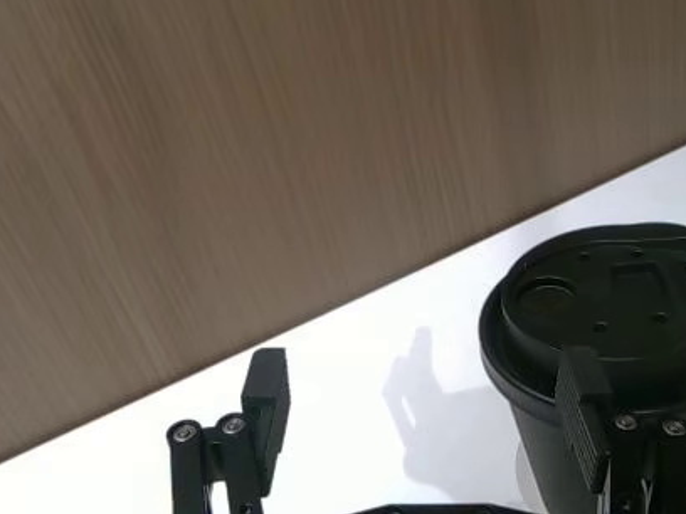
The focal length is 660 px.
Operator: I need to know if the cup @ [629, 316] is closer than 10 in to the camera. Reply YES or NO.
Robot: YES.
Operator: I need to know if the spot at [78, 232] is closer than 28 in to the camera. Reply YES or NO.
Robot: YES.
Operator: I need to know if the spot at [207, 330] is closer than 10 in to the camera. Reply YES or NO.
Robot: NO.
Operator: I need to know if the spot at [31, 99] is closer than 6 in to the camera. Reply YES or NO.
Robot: NO.
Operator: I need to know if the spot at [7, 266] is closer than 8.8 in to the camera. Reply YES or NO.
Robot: NO.
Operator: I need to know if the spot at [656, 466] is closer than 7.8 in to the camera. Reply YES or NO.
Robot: YES.
